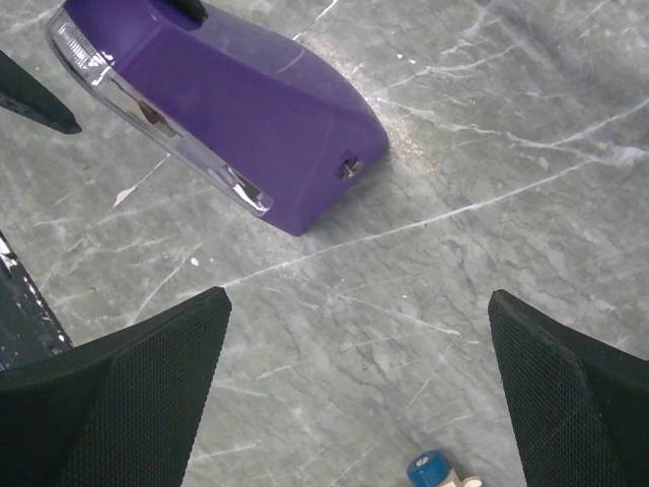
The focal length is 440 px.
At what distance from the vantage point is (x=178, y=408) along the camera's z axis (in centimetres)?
11.6

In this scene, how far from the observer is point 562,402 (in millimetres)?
85

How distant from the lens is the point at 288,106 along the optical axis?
0.21 metres

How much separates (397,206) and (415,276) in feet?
0.17

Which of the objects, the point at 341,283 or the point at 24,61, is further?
the point at 24,61

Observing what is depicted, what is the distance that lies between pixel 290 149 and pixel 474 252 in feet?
0.50

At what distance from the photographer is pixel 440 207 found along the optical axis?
313 mm

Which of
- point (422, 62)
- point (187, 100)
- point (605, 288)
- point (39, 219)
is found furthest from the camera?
point (39, 219)

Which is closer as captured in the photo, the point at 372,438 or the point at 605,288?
the point at 605,288

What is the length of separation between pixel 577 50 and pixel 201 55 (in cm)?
26.2

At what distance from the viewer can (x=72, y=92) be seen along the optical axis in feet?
1.34

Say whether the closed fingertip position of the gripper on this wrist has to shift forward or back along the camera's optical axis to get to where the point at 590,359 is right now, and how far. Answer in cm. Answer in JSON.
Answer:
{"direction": "back", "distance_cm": 7.0}

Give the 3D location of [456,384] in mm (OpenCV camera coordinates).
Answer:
(95, 100, 306)

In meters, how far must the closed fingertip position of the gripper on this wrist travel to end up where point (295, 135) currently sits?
0.11

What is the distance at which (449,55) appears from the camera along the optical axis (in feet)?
1.03

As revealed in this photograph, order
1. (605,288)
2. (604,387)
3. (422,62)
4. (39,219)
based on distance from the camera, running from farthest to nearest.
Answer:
(39,219) > (422,62) > (605,288) > (604,387)

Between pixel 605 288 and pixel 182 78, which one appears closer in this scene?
pixel 182 78

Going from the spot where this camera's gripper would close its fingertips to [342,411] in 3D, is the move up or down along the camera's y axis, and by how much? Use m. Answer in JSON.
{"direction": "down", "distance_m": 0.108}

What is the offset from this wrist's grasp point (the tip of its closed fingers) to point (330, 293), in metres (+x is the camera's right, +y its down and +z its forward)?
(-0.006, 0.020, 0.186)

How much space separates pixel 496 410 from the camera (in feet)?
0.98

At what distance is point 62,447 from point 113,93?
12.3cm

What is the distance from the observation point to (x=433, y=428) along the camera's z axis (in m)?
0.31

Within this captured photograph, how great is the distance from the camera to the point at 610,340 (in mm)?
277

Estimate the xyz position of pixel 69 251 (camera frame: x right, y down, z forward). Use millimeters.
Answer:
(-219, 7, 405)

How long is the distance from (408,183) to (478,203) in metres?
0.05

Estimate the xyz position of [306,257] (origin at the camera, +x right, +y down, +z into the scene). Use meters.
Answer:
(-0.013, 0.010, 0.341)

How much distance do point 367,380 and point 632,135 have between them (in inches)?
10.00
